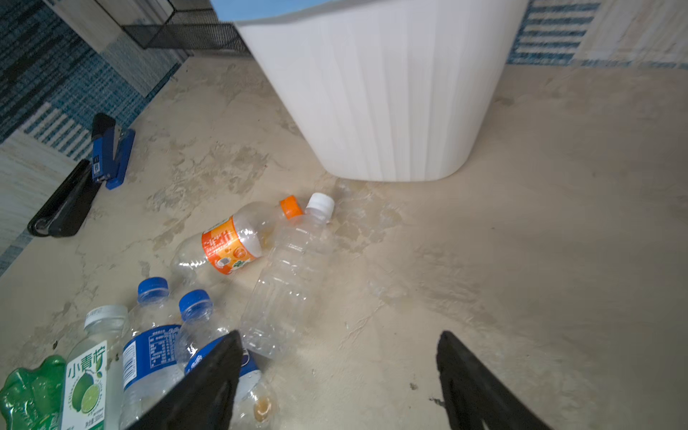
- Which vertical rule-of-thirds line is the green-print bottle located at (91, 397) nearer to: left or right?
- Left
- Rotate this image 180 degrees: would the white cap located at (321, 202) then appear lower than the green-print bottle located at (91, 397)?
- Yes
- If the green-print bottle located at (91, 397) drifted to the left in the image and the white cap located at (321, 202) didn't move, would the two get closer horizontally?
- No
